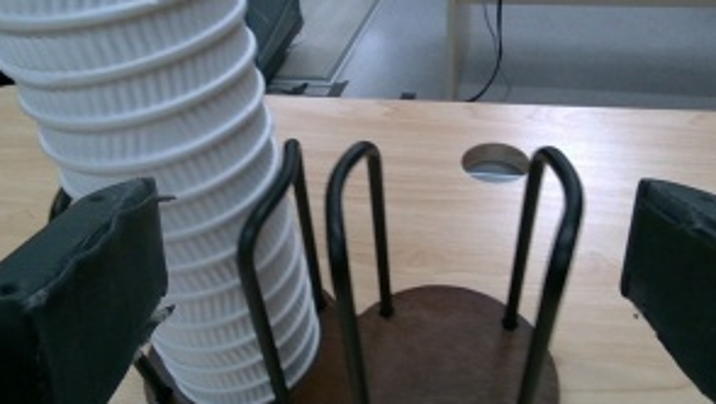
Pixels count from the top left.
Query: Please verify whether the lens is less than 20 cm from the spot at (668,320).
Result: yes
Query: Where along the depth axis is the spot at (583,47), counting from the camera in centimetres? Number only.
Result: 189
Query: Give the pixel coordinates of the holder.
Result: (444,356)
